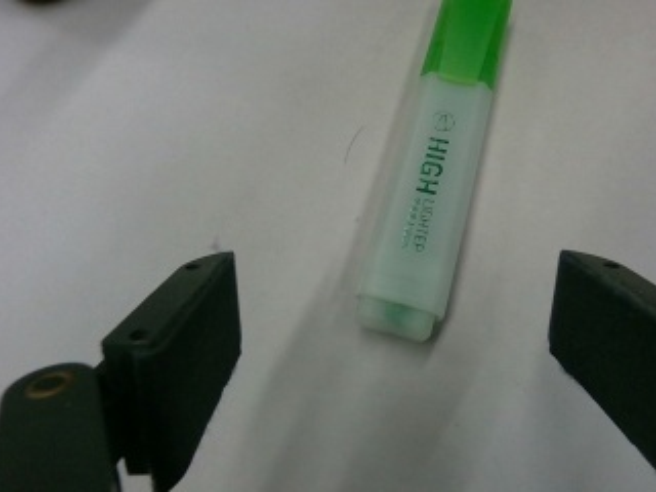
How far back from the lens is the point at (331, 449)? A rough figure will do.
Approximately 119mm.

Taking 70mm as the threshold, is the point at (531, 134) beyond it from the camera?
Yes.

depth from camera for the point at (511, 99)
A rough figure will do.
Approximately 147mm.

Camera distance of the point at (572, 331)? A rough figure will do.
Approximately 86mm.

